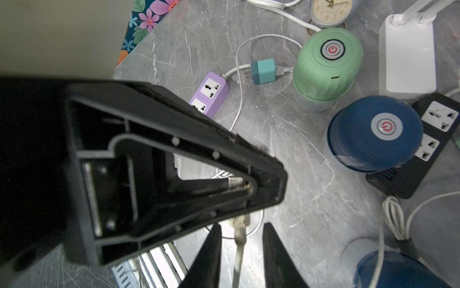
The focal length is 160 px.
- Estimate the left/right move needed to align the gripper with the black power strip at (398, 179). Measure in mm. Just the number. Use signs: + is right.
= 233
- Depth reading at the black power strip at (398, 179)? Measure in mm. Just the number.
= 234
